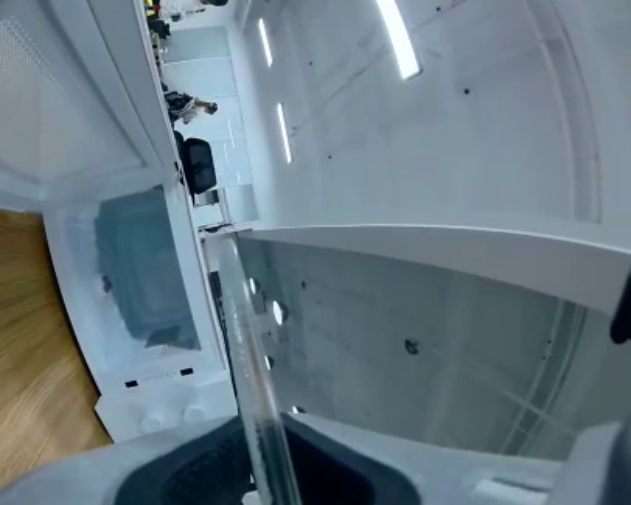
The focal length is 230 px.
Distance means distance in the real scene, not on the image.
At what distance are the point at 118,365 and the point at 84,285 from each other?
14.9cm

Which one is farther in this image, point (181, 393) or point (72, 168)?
point (181, 393)

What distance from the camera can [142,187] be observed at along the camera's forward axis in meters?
0.301

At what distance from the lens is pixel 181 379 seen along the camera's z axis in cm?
29.9

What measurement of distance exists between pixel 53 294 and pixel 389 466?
17.93 inches

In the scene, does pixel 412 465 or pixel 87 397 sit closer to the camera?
pixel 412 465

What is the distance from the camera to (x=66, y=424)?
15.2 centimetres

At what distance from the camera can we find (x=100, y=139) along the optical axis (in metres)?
0.188

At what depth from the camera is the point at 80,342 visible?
0.242 metres

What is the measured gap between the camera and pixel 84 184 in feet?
0.809

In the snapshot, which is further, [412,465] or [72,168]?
[72,168]

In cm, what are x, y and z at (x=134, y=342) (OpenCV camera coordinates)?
(-29.6, 14.0, 29.3)

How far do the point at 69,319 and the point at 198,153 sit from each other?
4.464 ft

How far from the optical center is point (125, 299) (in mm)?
293

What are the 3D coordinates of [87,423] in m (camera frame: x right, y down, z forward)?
(-0.357, 0.261, 0.197)

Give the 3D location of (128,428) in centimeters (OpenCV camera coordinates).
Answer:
(-30.4, 28.4, 23.7)

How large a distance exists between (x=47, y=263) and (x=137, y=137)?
0.827 feet

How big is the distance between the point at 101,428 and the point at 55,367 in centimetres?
15.3

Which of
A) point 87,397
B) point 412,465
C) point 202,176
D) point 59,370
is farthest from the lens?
point 202,176

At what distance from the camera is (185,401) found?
11.13 inches

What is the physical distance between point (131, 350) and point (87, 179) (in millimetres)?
282

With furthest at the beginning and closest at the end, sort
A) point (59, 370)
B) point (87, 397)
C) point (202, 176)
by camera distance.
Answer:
point (202, 176), point (87, 397), point (59, 370)

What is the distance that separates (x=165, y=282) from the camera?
1.055 ft
